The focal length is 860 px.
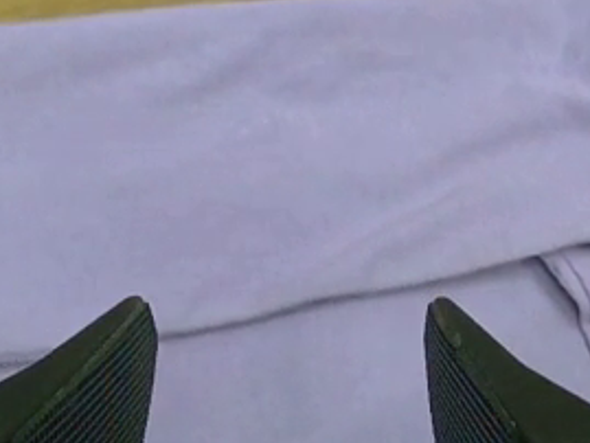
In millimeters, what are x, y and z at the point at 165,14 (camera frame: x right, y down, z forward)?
(-39, -63, 262)

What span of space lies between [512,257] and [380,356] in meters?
0.053

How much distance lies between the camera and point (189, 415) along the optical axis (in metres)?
0.226

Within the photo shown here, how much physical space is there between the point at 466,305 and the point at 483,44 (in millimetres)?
88

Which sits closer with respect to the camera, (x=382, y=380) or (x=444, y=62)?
(x=382, y=380)

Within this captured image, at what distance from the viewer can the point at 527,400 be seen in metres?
0.096

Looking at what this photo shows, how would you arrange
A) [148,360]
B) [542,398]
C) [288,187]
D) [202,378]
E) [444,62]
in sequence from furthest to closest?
[444,62] > [288,187] > [202,378] > [148,360] > [542,398]

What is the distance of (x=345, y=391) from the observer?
0.774 ft

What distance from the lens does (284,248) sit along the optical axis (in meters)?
0.247

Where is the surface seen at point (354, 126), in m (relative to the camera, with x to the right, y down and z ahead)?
(0.018, -0.029, 0.263)

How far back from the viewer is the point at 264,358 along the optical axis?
235 millimetres

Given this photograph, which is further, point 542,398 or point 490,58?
point 490,58

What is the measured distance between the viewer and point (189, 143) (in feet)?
0.824

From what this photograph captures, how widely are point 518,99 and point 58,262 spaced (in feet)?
0.501

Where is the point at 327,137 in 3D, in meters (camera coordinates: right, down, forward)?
(0.010, -0.026, 0.261)

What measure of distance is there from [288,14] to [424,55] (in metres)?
0.046

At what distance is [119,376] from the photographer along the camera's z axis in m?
0.122

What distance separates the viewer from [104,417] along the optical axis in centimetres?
11.4

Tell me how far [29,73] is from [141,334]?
0.449 ft

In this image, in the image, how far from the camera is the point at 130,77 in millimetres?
253

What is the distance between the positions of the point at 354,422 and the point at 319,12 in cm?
12.9

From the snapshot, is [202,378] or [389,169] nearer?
[202,378]

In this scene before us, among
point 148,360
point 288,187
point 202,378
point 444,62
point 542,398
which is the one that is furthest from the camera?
point 444,62
